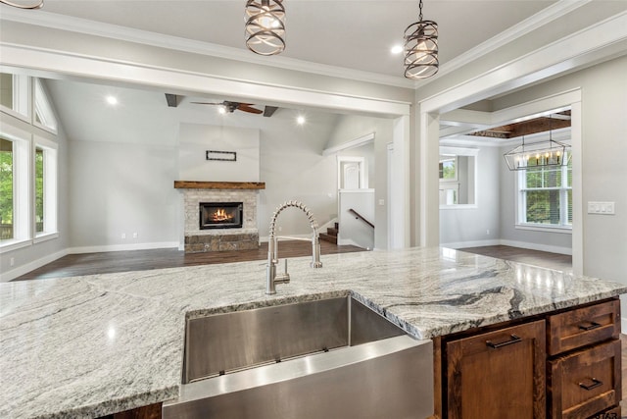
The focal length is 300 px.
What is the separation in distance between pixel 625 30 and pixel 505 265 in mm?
1834

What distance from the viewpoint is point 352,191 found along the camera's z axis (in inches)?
294

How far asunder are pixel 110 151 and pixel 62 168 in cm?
101

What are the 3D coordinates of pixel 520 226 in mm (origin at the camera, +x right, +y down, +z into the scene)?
(4914, 395, 7145)

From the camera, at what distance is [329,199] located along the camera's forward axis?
9023 mm

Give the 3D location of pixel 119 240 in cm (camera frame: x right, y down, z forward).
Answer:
(-457, 74, 707)

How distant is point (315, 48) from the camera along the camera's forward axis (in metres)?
3.11

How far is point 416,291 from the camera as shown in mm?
1254

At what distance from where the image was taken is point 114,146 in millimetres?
6969

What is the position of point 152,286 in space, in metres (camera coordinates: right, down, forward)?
(-0.72, 0.34, 1.35)

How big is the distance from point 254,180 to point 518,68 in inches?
235

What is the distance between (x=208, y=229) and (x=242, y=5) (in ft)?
17.8

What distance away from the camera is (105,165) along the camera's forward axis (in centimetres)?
691

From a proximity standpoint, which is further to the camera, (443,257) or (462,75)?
(462,75)

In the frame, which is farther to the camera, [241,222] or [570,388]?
[241,222]

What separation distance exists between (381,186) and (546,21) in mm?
3419

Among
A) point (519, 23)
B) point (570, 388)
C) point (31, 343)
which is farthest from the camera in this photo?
point (519, 23)

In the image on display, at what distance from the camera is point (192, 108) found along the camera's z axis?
6.69m

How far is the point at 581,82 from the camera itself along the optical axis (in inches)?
125

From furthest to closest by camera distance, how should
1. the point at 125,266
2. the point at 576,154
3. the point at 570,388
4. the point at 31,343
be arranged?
the point at 125,266 > the point at 576,154 > the point at 570,388 > the point at 31,343

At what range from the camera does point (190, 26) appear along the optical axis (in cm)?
273

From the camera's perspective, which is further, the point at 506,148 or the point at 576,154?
the point at 506,148

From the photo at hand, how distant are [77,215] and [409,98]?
23.7 feet
